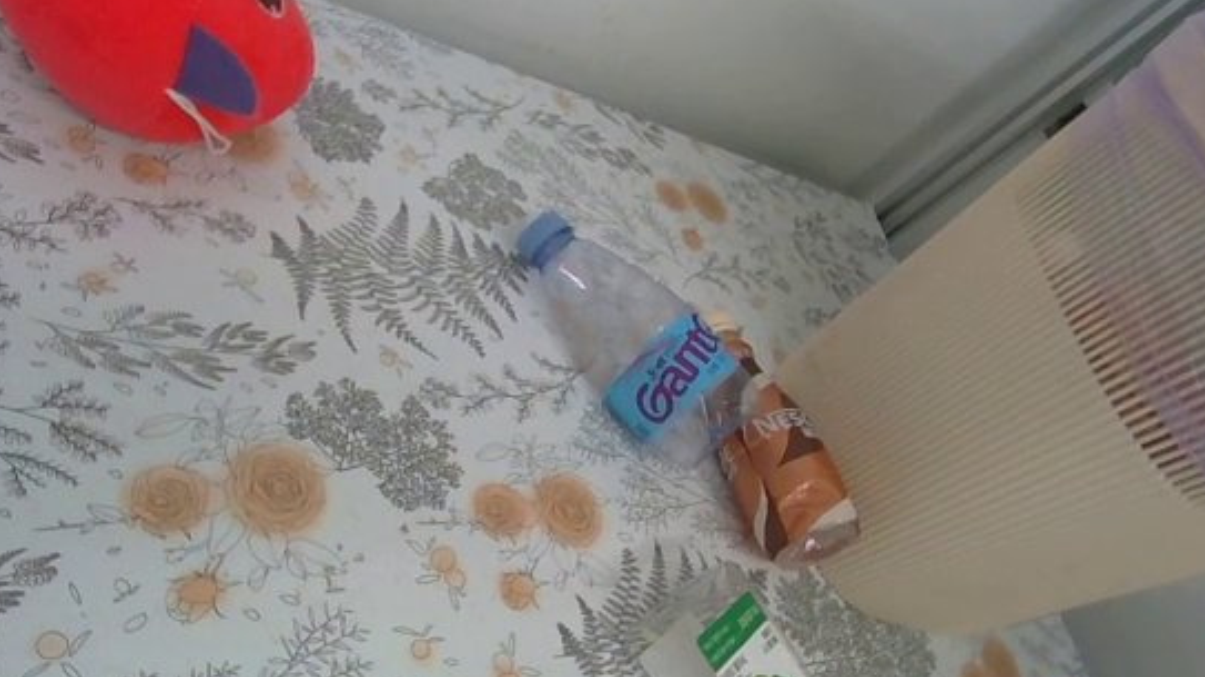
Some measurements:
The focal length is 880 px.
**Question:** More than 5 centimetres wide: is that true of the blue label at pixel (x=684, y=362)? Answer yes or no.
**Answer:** no

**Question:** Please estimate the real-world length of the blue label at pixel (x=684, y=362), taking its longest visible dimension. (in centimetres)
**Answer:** It comes to about 7 centimetres.

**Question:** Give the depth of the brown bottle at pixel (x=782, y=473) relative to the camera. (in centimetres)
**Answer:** Approximately 48 centimetres.

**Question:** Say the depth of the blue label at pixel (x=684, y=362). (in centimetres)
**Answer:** The camera is 45 centimetres from the blue label at pixel (x=684, y=362).

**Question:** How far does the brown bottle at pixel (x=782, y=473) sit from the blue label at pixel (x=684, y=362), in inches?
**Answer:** They're about 3 inches apart.

